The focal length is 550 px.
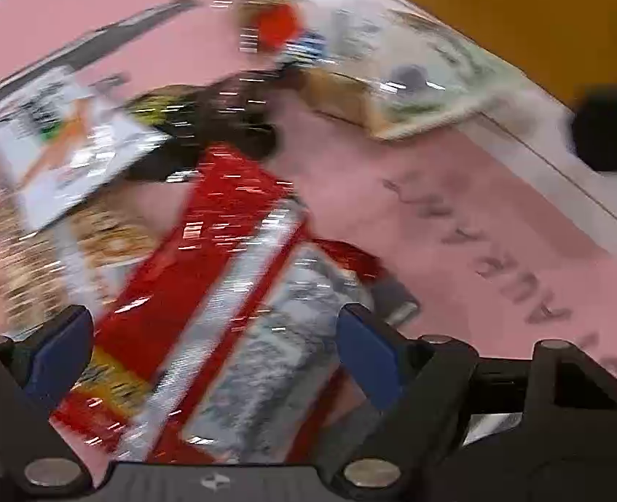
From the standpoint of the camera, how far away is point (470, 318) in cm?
19.5

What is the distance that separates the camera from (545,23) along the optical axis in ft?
0.789

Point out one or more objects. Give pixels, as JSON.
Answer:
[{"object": "red pack", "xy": [233, 237]}]

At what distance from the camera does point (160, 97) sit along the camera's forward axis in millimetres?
262

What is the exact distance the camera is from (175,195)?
23.8 cm

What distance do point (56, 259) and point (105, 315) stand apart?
3.6 centimetres

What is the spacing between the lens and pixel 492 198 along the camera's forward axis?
0.224 meters

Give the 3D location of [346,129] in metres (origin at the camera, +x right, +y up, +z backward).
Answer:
(0.018, 0.056, -0.252)

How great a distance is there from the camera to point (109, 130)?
0.205 metres

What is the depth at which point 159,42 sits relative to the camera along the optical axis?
1.015ft

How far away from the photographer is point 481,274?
204mm

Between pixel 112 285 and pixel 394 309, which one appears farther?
pixel 394 309

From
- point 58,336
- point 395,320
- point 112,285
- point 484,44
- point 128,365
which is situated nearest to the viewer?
point 58,336

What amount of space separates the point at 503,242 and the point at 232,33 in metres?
0.204

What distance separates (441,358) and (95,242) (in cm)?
13.4

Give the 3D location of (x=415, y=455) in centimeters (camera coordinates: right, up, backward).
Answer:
(1.5, -2.7, -6.9)

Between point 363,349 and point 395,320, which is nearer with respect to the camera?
point 363,349

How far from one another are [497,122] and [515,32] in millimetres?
57
